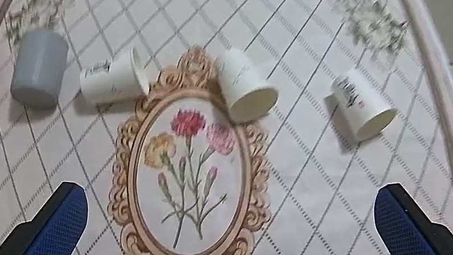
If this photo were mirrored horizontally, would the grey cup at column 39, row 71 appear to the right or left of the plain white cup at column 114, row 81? right
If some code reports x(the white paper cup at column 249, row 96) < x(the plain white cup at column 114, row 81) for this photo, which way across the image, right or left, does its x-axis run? left
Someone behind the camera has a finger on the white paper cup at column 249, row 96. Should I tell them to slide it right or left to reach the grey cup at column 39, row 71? left
